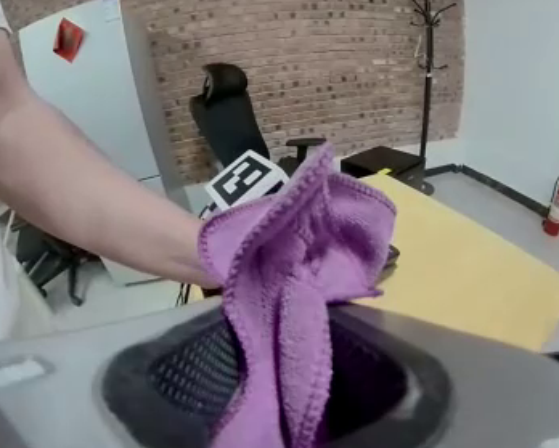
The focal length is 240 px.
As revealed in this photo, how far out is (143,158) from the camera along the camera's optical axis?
99.3 cm

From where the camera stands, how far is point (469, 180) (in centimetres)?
198.0

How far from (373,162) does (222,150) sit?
0.899 metres

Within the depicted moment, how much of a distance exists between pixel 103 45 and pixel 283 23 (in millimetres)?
1109

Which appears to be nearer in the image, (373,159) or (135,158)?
(135,158)

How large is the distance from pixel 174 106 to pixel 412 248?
5.157 ft

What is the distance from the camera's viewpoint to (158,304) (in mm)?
1277

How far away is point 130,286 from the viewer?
137.9 cm

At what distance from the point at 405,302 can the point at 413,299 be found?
15 millimetres

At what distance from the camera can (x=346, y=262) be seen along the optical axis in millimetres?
108

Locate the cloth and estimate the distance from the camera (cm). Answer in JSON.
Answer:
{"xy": [286, 257], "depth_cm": 10.1}

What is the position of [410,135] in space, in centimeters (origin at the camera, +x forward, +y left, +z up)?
(192.3, -117.7, 75.5)

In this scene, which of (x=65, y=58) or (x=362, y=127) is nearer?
(x=65, y=58)

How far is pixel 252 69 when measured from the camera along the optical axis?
1380mm

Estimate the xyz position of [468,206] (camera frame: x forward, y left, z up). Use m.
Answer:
(1.708, -1.536, 0.094)

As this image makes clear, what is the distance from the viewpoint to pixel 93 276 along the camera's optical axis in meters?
1.448

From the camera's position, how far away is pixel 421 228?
50.5 centimetres

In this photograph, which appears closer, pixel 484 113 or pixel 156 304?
pixel 156 304
